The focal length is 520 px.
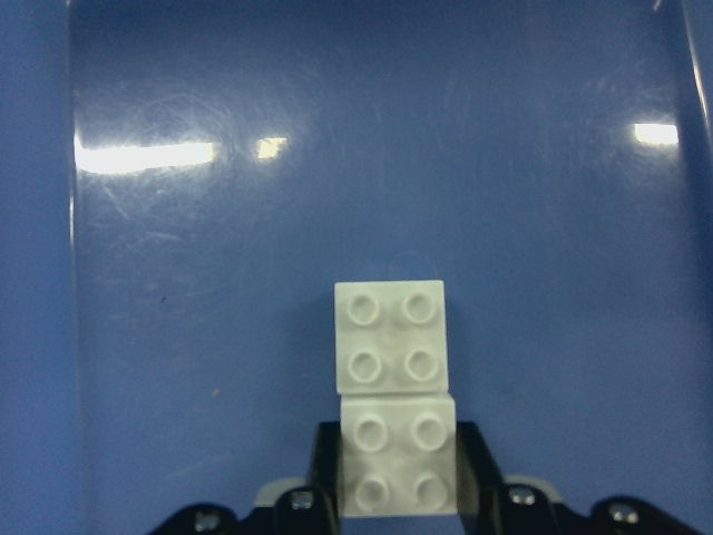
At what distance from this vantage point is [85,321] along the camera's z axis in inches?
6.48

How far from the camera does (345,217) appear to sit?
17.1 cm

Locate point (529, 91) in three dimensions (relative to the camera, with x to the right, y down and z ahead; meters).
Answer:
(0.059, -0.061, 0.179)

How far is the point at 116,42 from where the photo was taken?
17.5 centimetres

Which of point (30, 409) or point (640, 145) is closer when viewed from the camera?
point (30, 409)

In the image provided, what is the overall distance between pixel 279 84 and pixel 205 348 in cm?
9.1

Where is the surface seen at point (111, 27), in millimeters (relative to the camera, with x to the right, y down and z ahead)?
(-84, -82, 176)

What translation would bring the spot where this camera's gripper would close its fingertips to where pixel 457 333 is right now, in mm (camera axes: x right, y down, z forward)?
(20, -36, 8)

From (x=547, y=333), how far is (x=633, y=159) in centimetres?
6.7

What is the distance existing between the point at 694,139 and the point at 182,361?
18.8 centimetres

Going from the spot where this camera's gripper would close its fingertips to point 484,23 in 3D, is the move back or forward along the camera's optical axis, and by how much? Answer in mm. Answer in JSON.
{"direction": "forward", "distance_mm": 21}

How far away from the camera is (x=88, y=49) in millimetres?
175

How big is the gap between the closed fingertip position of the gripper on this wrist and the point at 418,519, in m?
0.022

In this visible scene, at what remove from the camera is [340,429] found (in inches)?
5.91

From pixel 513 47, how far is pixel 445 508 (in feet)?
0.496

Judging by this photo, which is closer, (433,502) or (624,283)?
(433,502)

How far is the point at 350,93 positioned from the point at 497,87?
0.166ft

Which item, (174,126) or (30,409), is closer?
(30,409)

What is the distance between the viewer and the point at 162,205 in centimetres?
17.0

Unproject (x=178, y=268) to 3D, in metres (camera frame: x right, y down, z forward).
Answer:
(-0.058, 0.000, 0.168)

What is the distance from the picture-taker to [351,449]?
145mm

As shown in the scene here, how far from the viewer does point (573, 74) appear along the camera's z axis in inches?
7.08

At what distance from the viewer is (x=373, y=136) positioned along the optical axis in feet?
0.574

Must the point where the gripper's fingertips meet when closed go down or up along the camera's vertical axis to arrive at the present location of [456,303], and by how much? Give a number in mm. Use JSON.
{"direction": "up", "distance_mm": 46}
